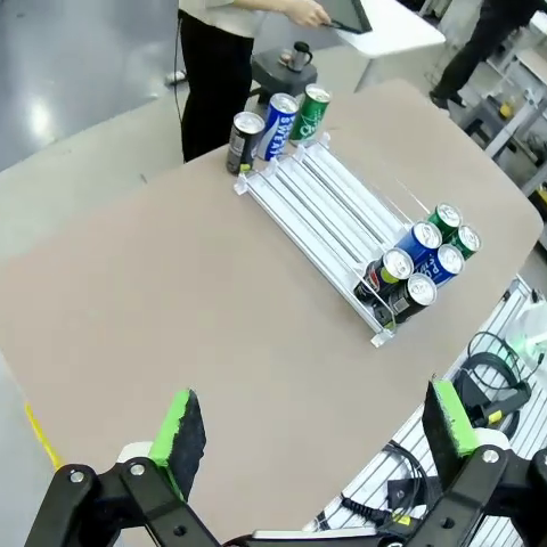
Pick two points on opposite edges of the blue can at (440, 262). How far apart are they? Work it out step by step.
Real size: about 5.0 cm
Opposite edges: (430, 254), (455, 275)
Size in pixels = sqrt((455 - 430)^2 + (275 - 254)^2) = 33 px
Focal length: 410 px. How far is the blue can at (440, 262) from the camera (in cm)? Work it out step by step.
Distance from the camera = focal length * real size / size in pixels = 410 * 5.0 / 33 = 62.1 cm
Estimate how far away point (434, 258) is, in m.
0.618
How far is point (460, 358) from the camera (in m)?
0.885
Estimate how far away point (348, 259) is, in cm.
72.6
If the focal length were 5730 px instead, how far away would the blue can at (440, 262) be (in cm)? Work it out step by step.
Distance from the camera = focal length * real size / size in pixels = 5730 * 5.0 / 33 = 868.2 cm
